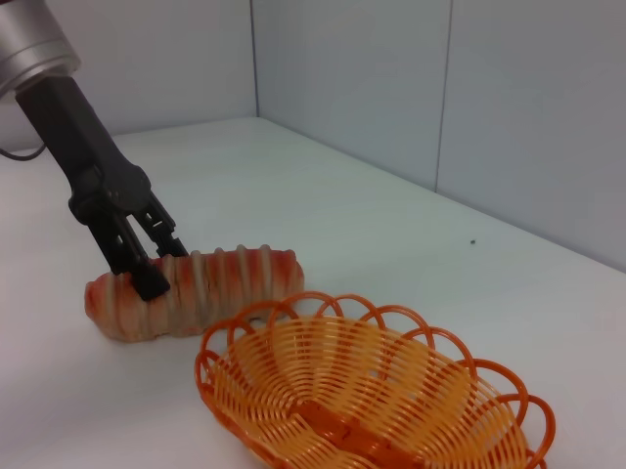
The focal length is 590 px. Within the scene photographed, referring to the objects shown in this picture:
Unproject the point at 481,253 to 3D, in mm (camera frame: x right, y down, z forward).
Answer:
(137, 15, 502)

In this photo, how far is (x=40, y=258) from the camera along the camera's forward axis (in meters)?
0.509

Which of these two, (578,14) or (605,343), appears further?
(578,14)

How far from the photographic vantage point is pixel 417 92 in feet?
2.038

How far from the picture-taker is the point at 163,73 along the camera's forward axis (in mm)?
871

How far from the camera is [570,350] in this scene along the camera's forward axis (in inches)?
14.75

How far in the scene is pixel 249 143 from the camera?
2.719 ft

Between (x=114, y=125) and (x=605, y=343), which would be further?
(x=114, y=125)

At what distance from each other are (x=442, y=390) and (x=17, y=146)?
734 millimetres

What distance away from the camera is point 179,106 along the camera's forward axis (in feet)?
2.960

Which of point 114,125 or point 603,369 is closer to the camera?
point 603,369

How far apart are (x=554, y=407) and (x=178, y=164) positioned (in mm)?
549

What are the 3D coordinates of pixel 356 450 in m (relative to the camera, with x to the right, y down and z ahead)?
(0.018, 0.103, 0.284)

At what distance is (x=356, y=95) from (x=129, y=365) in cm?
45.8

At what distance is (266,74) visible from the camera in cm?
90.0

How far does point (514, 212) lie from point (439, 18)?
19.7 centimetres

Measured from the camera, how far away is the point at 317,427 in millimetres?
297

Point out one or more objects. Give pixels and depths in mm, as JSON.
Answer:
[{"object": "loaf", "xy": [225, 284], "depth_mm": 397}]
